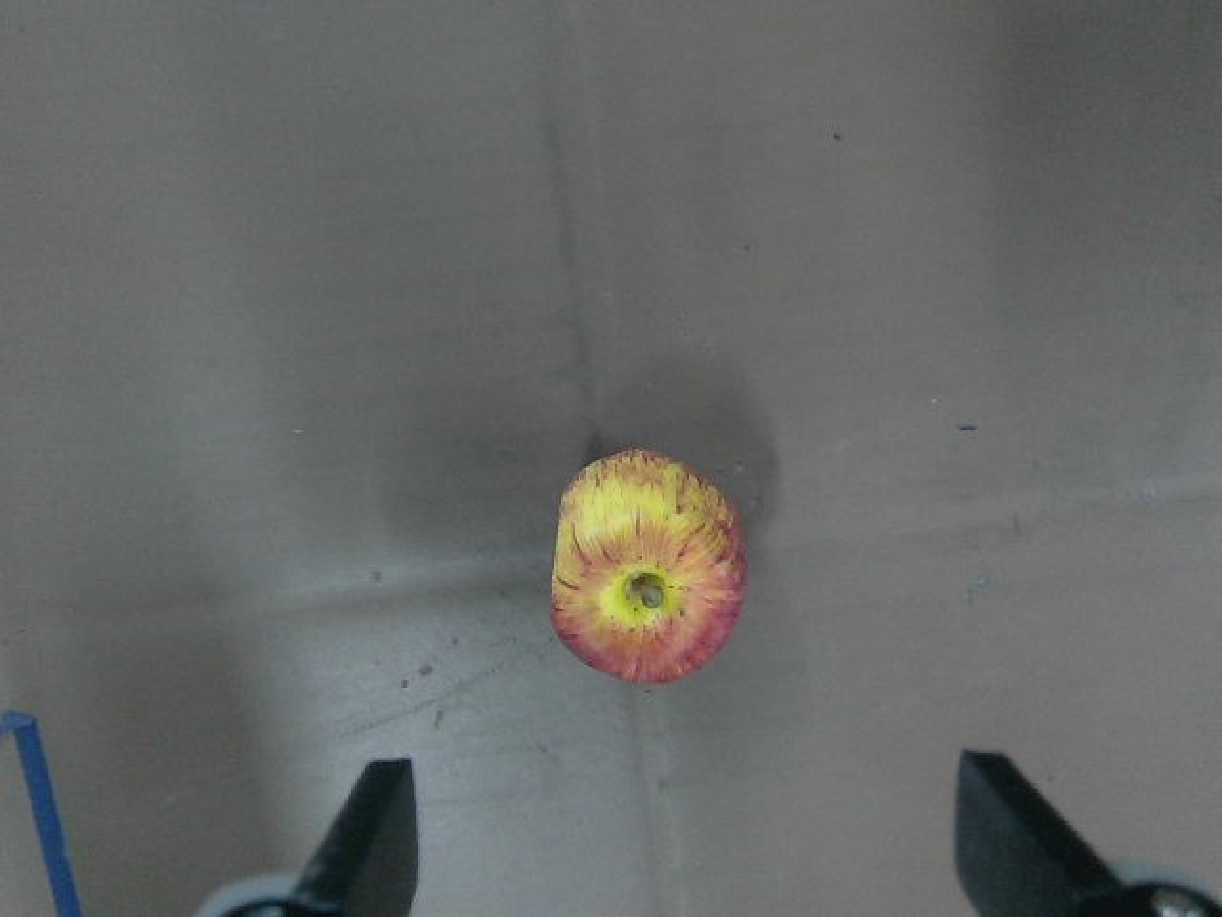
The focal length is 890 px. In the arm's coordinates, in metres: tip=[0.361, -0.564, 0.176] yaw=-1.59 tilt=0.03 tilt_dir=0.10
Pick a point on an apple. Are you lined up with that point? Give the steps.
Apple: at (652, 553)
Spot straight below the gripper: (658, 621)
Gap right in the picture ≈ -0.002 m
Gap up in the picture ≈ 0.022 m
Picture right, in the arm's axes = (cos(yaw), sin(yaw)) = (cos(-1.59), sin(-1.59)) = (-0.019, -1.000)
Picture up, in the arm's axes = (-sin(yaw), cos(yaw)) = (1.000, -0.019)
Move = gap right * picture right + gap up * picture up = -0.002 * (-0.019, -1.000) + 0.022 * (1.000, -0.019) = (0.022, 0.002) m
Target = tip + move = (0.361, -0.564) + (0.022, 0.002) = (0.383, -0.562) m
Distance to move = sqrt(0.022^2 + 0.002^2) = 0.022 m
Lined up (within 0.02 m)? 0.022 >= 0.02, so no
